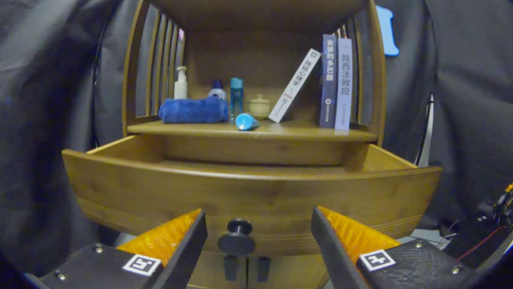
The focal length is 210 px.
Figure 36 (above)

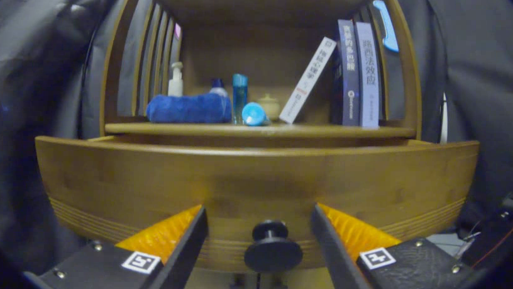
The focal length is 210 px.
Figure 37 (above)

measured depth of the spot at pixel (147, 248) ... 8 cm
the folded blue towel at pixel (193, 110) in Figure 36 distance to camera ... 46 cm
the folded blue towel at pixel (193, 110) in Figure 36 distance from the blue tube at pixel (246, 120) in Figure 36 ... 16 cm
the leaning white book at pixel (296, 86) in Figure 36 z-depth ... 53 cm
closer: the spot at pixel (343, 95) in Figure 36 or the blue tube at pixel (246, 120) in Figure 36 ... the blue tube at pixel (246, 120) in Figure 36
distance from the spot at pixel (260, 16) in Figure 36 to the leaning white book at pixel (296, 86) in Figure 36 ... 28 cm
